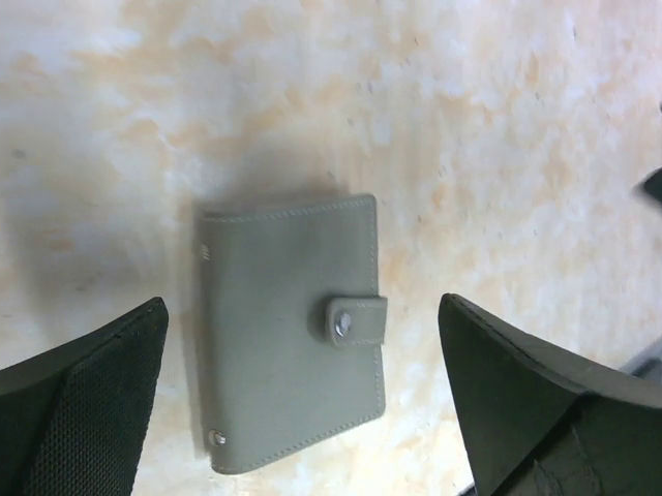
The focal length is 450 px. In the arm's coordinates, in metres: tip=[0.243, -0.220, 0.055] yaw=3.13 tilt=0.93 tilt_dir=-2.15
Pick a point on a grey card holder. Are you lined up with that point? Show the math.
Grey card holder: at (294, 304)
Where the gripper would land if it went straight down: (265, 291)
Error right in the picture ≈ 0.012 m
Error up in the picture ≈ -0.007 m
Picture right, in the arm's axes = (cos(yaw), sin(yaw)) = (cos(3.13), sin(3.13)) = (-1.000, 0.012)
Picture up, in the arm's axes = (-sin(yaw), cos(yaw)) = (-0.012, -1.000)
Move = error right × picture right + error up × picture up = 0.012 × (-1.000, 0.012) + (-0.007) × (-0.012, -1.000) = (-0.012, 0.007) m
New position = tip + move = (0.243, -0.220) + (-0.012, 0.007) = (0.231, -0.213) m
Length of the move = √((-0.012)² + 0.007²) = 0.014 m
Lined up (within 0.02 m)? 0.014 < 0.02, so yes
